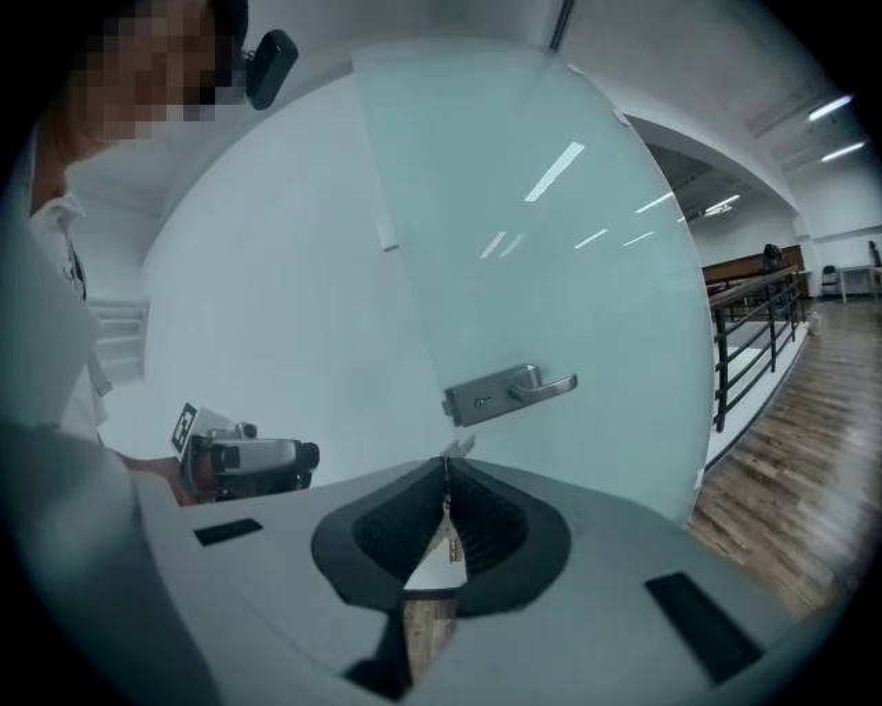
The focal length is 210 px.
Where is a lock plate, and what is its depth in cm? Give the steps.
Location: (478, 400)
Opposite edges: (445, 411), (540, 379)
Span in the image = sqrt((540 - 445)^2 + (411 - 379)^2) = 100 px
Physical span: about 17.8 cm
Distance = focal length * physical span / span in the image = 210 * 17.8 / 100 = 37.4 cm
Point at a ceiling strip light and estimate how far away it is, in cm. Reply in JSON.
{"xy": [556, 170], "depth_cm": 34.5}
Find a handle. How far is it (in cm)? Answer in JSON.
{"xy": [528, 396], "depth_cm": 28.8}
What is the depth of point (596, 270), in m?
0.359
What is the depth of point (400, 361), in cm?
38.4
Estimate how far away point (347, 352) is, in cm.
38.7
